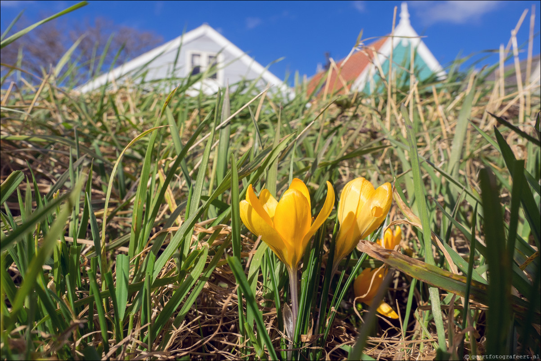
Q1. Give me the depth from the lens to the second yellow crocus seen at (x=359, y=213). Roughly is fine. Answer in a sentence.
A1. The estimated depth of the second yellow crocus seen at (x=359, y=213) from the camera is 0.21 m.

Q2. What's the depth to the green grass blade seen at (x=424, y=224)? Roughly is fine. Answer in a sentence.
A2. The scene depth at the green grass blade seen at (x=424, y=224) is 0.20 m.

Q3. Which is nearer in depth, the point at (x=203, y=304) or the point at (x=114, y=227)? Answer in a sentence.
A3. When the point at (x=203, y=304) and the point at (x=114, y=227) are compared by distance to the camera, the closer is the point at (x=203, y=304).

